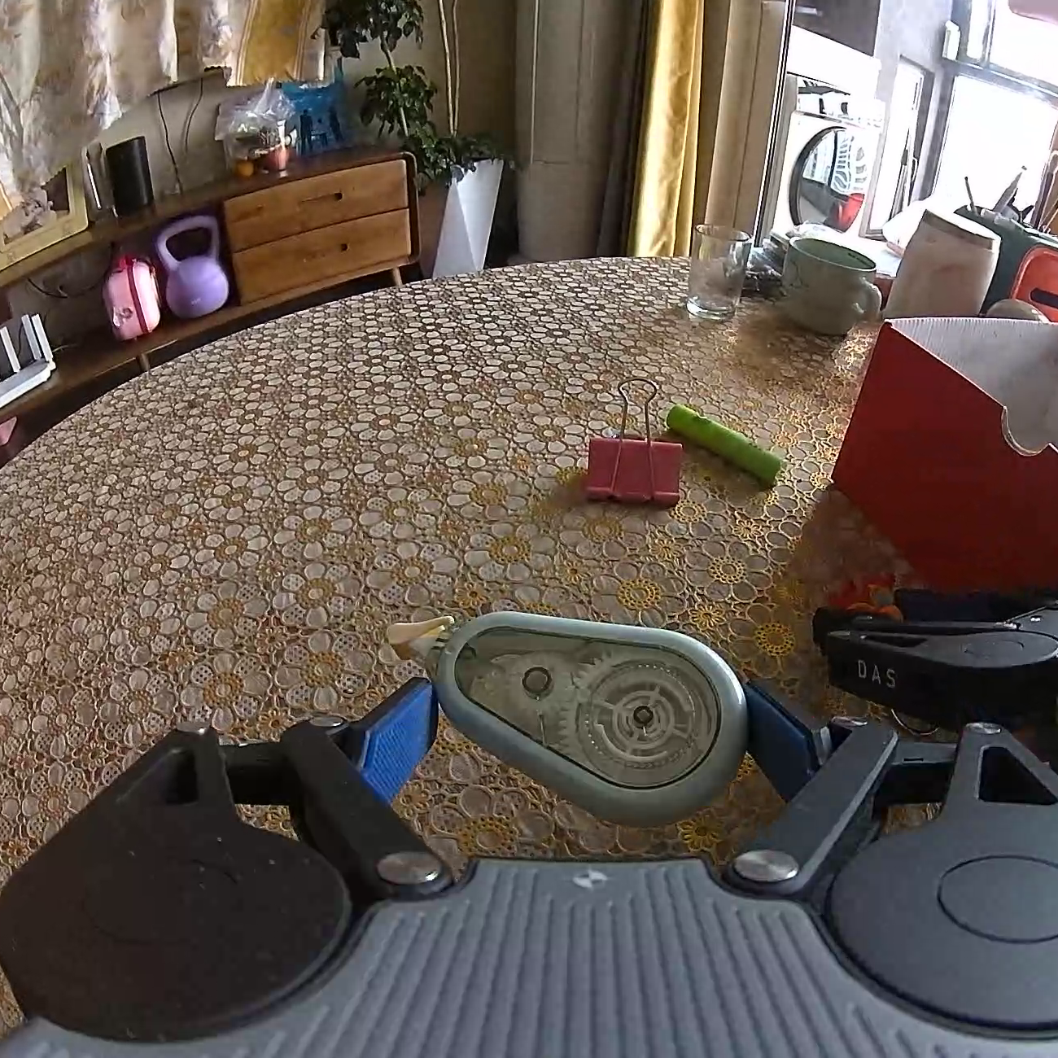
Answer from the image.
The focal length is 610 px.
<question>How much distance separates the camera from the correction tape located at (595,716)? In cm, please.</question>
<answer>It's about 13.3 cm away.</answer>
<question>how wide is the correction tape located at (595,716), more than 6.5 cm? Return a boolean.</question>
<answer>false</answer>
